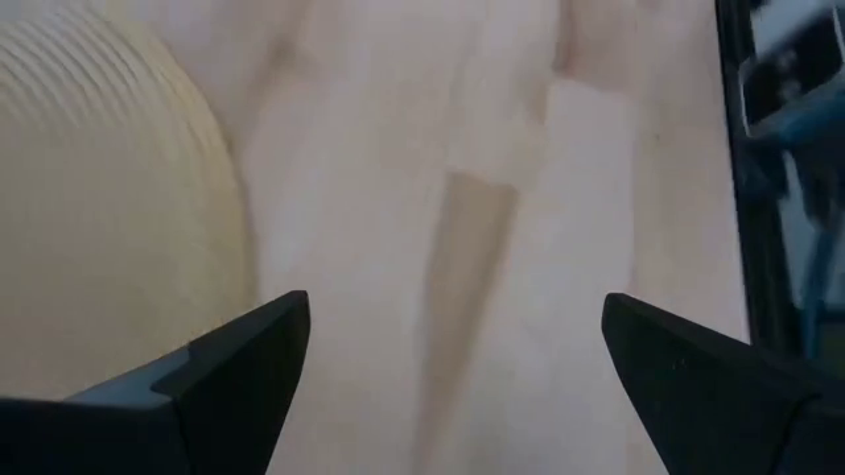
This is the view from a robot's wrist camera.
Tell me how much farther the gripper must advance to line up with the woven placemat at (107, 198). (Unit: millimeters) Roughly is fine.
53 millimetres
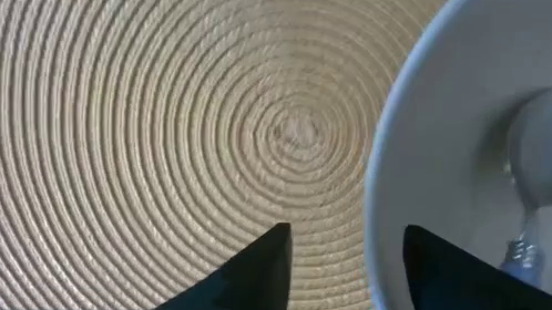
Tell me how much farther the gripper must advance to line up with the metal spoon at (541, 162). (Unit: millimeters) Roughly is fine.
57 millimetres
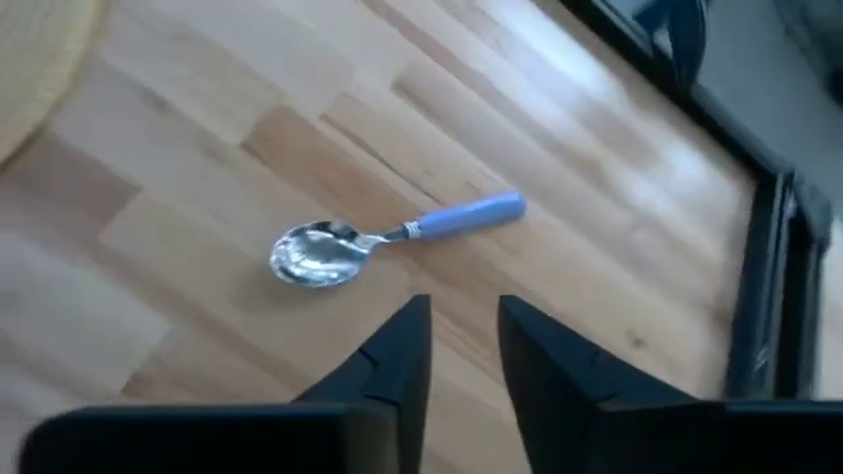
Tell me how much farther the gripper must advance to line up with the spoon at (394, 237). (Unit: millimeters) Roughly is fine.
136 millimetres
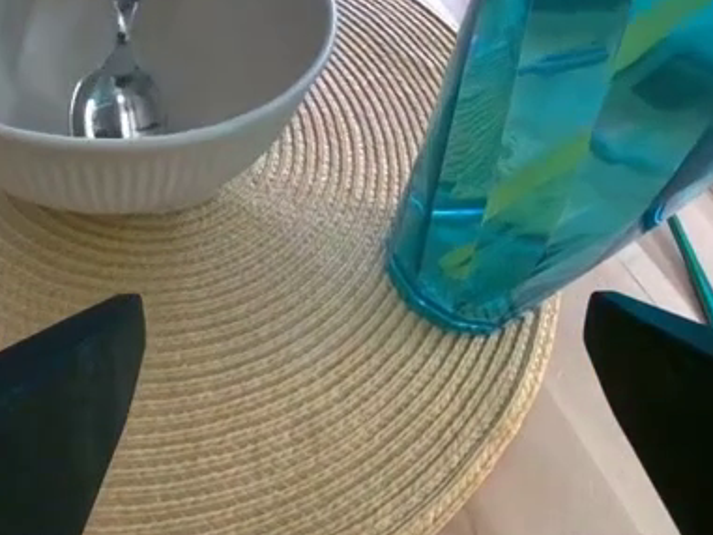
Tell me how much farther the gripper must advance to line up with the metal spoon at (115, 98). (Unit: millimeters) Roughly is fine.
154 millimetres
